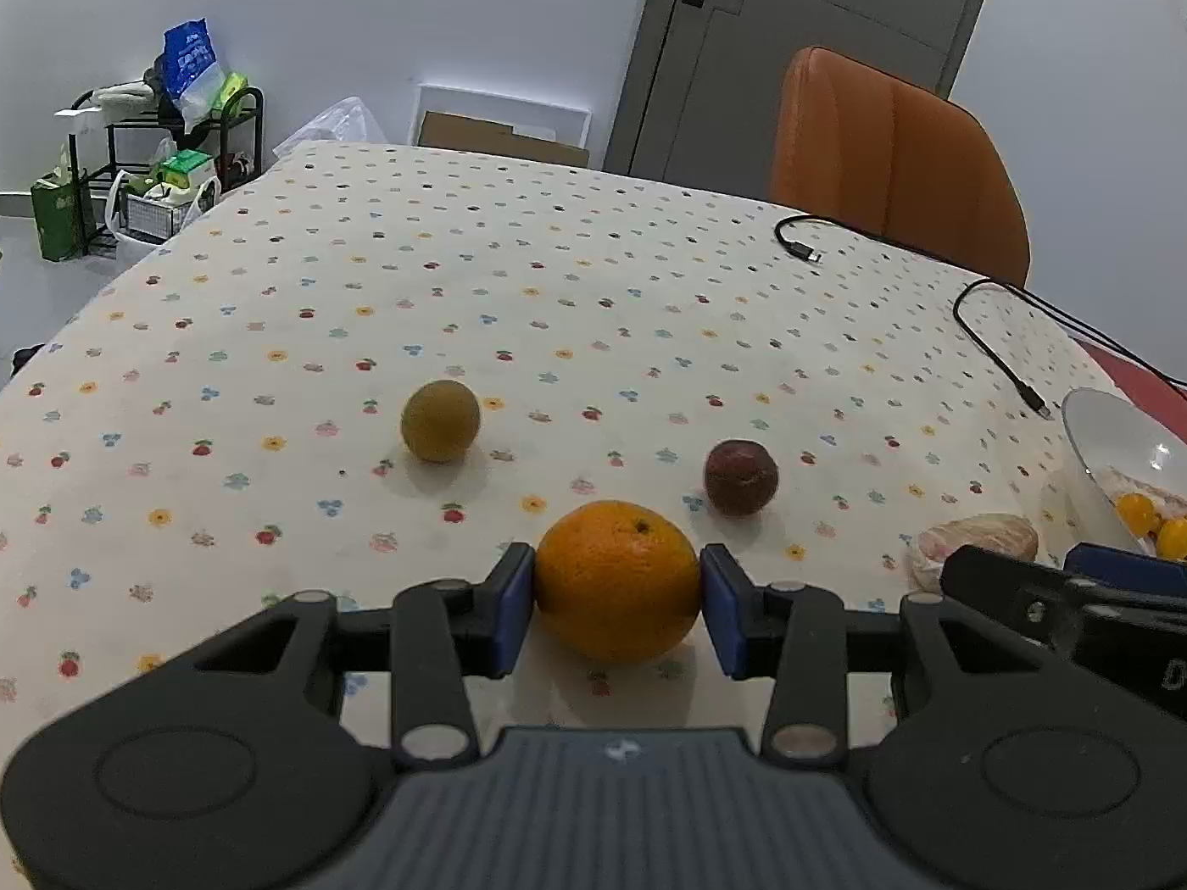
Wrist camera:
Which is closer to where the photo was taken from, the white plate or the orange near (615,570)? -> The orange
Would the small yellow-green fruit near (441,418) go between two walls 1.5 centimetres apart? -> No
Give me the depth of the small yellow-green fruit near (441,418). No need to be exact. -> 19 centimetres
